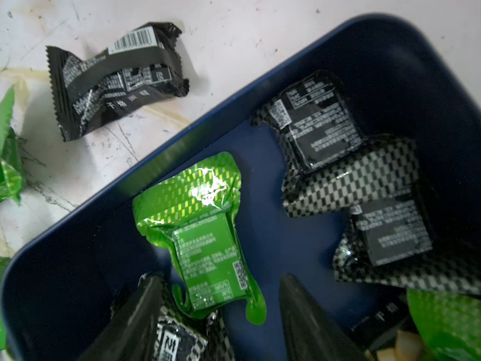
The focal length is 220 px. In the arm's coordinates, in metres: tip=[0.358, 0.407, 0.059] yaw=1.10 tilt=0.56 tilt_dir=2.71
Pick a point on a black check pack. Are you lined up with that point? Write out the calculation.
Black check pack: pixel (179, 339)
Where the gripper would land: (219, 272)
Error right in the picture ~ -0.021 m
Error up in the picture ~ -0.031 m
Picture right, in the arm's axes = (cos(yaw), sin(yaw)) = (cos(1.10), sin(1.10)) = (0.454, 0.891)
Picture up, in the arm's axes = (-sin(yaw), cos(yaw)) = (-0.891, 0.454)
Move = error right * picture right + error up * picture up = -0.021 * (0.454, 0.891) + (-0.031) * (-0.891, 0.454) = (0.018, -0.033) m
Target = tip + move = (0.358, 0.407) + (0.018, -0.033) = (0.376, 0.374) m
Distance to move = sqrt(0.018**2 + (-0.033)**2) = 0.038 m
Lined up (within 0.02 m)? 0.038 >= 0.02, so no
